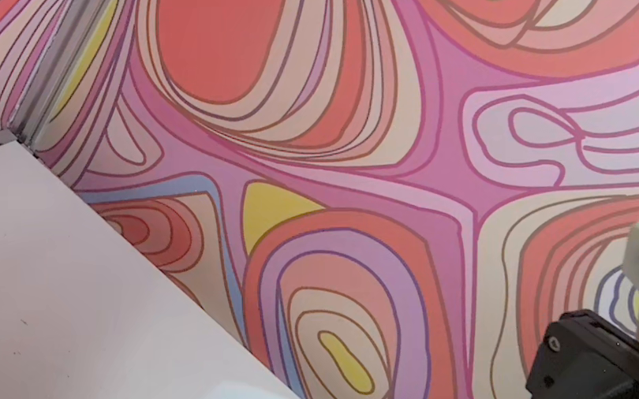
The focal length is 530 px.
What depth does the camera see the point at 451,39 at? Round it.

0.59 metres

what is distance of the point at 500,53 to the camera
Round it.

0.59 metres

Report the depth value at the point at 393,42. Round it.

0.60 metres

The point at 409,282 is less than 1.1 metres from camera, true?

yep

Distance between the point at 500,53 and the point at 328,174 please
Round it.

0.21 metres

